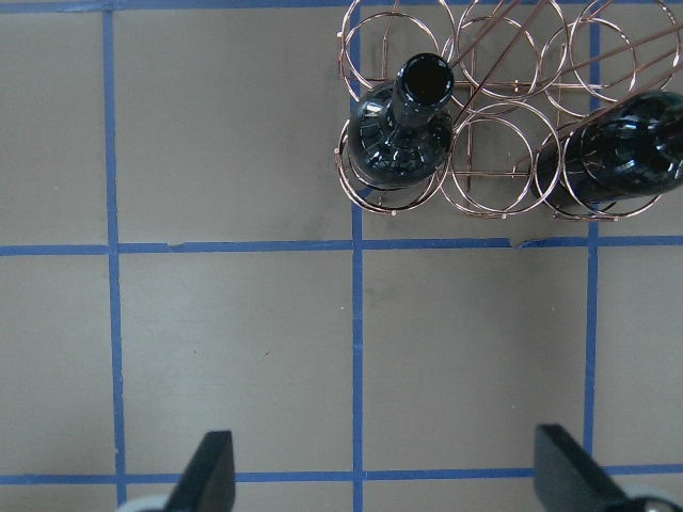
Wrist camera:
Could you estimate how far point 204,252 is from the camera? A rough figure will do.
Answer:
~0.49 m
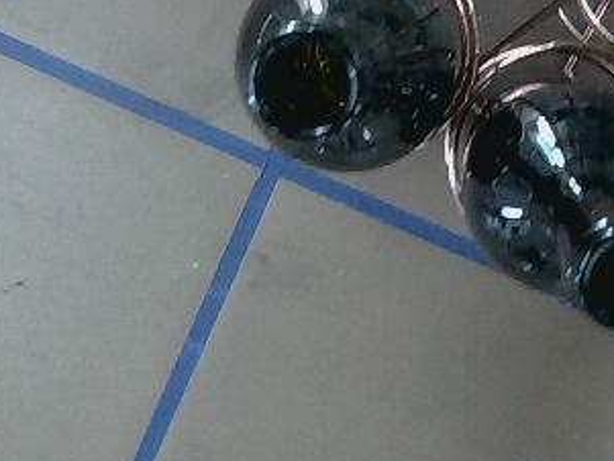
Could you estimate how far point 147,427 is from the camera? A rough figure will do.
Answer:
~0.51 m
